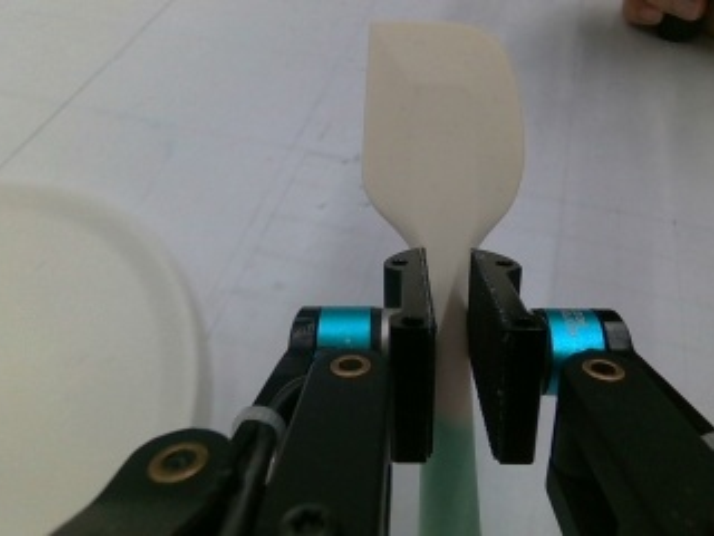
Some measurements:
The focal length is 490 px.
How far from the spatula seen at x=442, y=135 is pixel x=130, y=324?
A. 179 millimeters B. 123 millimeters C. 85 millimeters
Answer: B
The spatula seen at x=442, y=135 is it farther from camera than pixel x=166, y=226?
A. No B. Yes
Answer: A
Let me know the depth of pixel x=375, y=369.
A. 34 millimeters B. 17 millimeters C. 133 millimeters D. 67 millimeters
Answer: D
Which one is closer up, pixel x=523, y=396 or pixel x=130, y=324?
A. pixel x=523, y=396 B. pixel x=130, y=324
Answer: A
